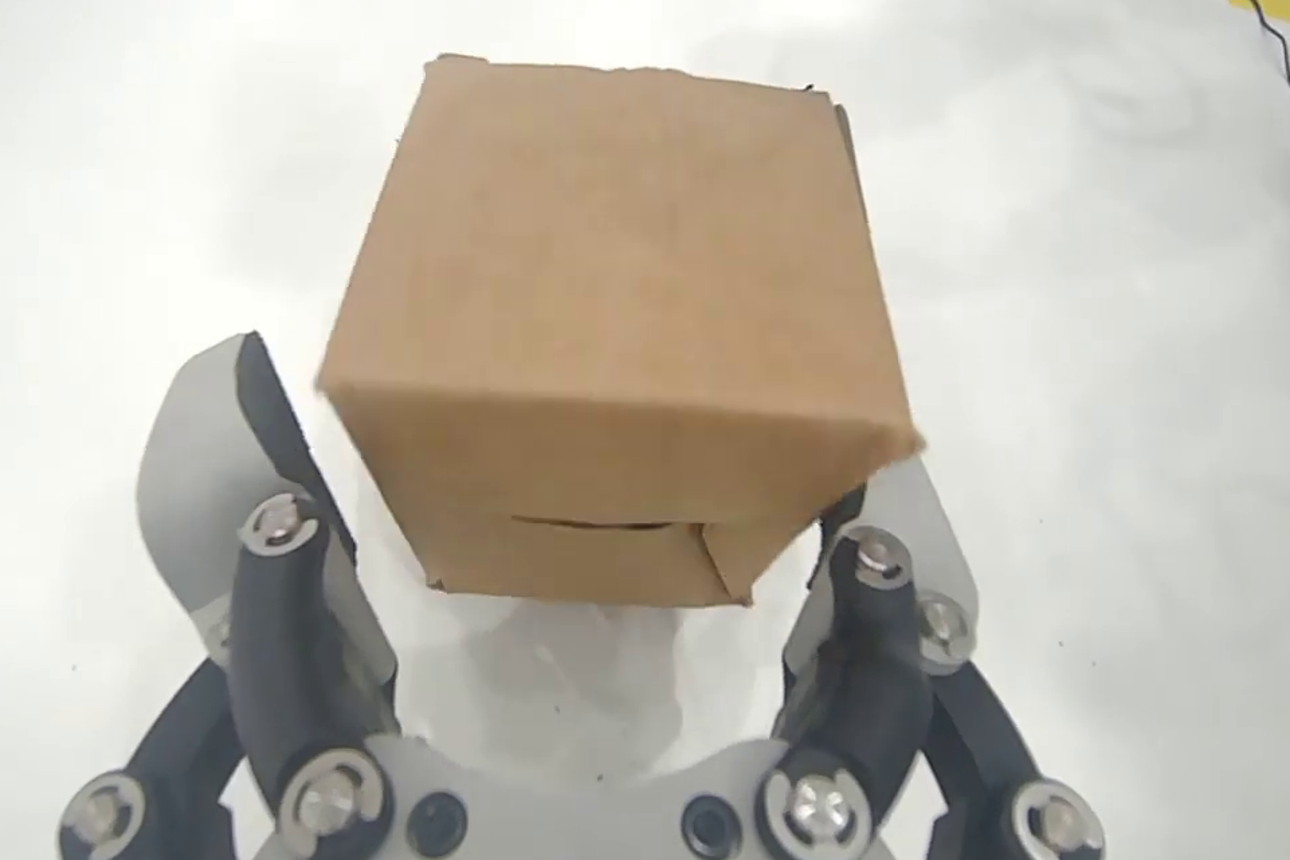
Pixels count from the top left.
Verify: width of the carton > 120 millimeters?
No
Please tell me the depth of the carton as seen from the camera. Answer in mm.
86 millimeters
